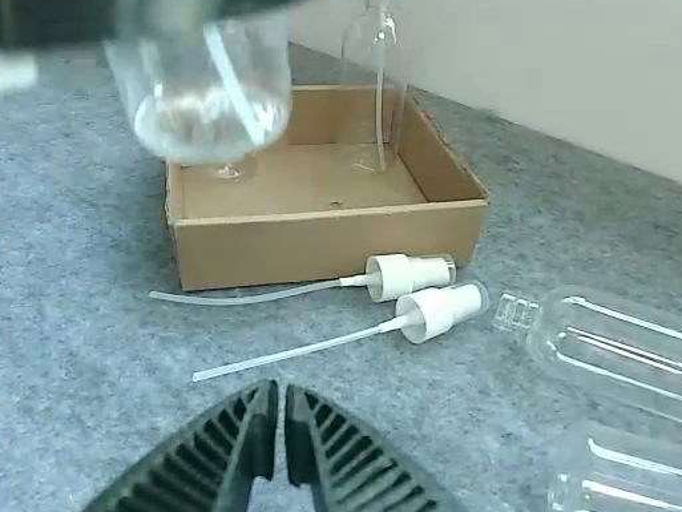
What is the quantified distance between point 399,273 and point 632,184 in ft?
0.695

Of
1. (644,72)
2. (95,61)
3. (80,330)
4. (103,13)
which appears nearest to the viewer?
(103,13)

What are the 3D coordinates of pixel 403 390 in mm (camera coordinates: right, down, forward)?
(27, 57, 255)

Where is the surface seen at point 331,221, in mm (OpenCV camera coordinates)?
(-4, -16, 282)

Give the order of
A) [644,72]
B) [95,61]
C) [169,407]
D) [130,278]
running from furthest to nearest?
1. [95,61]
2. [644,72]
3. [130,278]
4. [169,407]

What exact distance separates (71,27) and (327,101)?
330mm

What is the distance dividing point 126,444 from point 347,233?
0.135m

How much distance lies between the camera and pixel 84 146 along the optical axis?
40.1 cm

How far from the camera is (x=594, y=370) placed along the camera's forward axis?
0.893 feet

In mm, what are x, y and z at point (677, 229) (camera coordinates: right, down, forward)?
(202, -16, 368)

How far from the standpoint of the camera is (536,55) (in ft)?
1.454

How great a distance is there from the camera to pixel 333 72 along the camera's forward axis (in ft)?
1.749

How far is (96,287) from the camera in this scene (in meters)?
0.292

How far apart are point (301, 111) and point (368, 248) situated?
0.148 meters

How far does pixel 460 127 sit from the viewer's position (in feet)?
1.511

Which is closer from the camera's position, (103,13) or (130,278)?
(103,13)

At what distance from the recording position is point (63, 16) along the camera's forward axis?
8.4 cm

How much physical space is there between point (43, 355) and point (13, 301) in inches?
1.64

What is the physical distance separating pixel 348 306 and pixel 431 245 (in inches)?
2.07

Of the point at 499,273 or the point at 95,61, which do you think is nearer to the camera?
the point at 499,273

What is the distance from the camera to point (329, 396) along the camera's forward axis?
9.76 inches

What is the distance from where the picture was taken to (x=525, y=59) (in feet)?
1.473
